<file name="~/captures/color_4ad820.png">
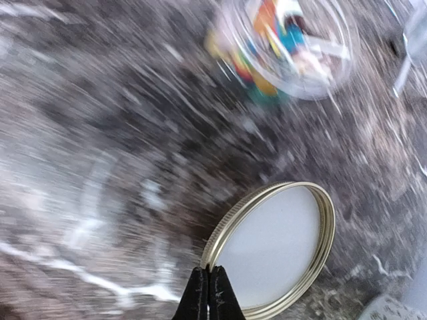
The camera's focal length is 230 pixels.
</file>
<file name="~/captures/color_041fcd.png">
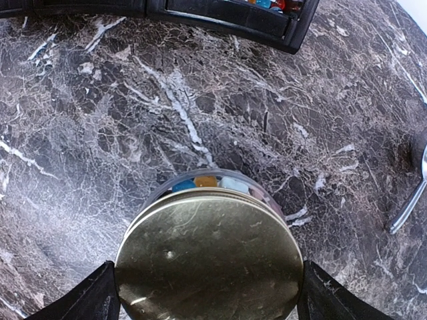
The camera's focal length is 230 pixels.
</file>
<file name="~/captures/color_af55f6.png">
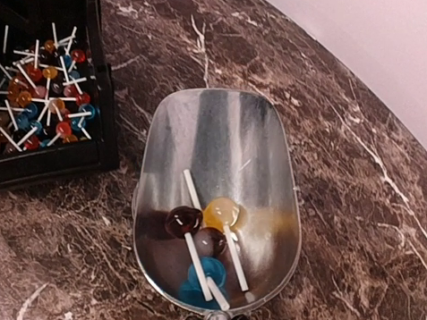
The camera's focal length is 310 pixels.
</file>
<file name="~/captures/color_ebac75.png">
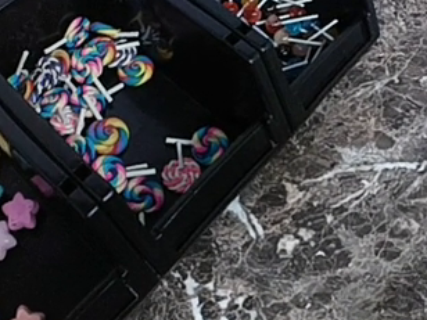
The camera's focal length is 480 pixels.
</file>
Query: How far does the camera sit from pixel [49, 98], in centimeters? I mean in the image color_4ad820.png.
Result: 12
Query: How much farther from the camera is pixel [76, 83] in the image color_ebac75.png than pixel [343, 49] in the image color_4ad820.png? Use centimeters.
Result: 13
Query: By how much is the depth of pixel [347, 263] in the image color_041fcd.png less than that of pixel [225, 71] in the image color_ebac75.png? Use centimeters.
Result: 11
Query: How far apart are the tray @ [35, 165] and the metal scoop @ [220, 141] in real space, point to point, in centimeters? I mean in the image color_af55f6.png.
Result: 15
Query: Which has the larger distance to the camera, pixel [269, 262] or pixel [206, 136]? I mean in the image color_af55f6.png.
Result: pixel [206, 136]
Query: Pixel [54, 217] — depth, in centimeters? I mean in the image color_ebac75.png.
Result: 28
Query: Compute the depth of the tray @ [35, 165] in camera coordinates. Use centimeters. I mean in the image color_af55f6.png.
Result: 20
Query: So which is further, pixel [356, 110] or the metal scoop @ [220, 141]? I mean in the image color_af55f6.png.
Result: pixel [356, 110]
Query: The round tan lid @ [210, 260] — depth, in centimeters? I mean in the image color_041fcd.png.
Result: 8
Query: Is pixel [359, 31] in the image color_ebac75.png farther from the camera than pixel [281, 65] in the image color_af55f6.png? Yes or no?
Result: No
